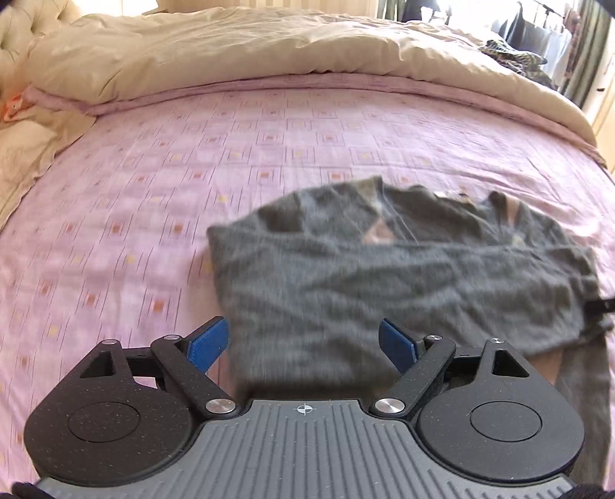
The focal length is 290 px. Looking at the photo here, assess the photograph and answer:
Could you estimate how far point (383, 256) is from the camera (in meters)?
0.24

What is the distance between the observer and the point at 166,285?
0.747ft

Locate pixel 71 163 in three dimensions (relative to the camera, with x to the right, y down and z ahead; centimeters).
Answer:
(-40.2, -16.3, 35.4)

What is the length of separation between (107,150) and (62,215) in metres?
0.15

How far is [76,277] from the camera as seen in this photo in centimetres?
22.6

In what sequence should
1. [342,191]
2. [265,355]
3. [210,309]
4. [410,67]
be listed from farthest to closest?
[410,67] → [342,191] → [210,309] → [265,355]

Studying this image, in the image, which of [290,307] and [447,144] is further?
[447,144]

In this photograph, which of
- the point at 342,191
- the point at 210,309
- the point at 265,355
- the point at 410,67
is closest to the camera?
the point at 265,355

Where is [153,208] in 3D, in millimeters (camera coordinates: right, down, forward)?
(-165, -54, 282)

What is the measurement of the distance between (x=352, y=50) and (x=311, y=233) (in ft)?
1.43

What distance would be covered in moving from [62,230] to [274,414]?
1.194 feet

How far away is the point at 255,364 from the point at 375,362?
83 millimetres

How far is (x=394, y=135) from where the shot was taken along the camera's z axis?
38.2 cm

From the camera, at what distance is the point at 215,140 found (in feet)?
1.19

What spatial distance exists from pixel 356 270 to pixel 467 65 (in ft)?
1.95

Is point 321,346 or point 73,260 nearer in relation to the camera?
point 321,346

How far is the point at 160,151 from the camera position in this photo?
0.35m

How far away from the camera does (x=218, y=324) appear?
128 mm

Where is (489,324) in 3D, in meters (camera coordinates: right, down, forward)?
(0.160, 0.057, 0.204)

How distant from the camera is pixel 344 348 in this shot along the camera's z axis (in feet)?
0.64

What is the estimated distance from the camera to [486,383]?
63mm

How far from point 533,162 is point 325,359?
1.676 ft
